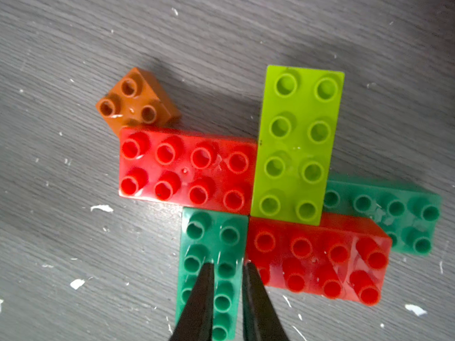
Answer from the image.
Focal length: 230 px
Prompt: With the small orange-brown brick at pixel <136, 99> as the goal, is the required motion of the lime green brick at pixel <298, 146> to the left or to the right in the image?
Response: left

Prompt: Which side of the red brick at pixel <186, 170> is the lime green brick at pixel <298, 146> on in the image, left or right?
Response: right

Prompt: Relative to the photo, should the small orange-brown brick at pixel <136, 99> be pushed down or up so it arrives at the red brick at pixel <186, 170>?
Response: down

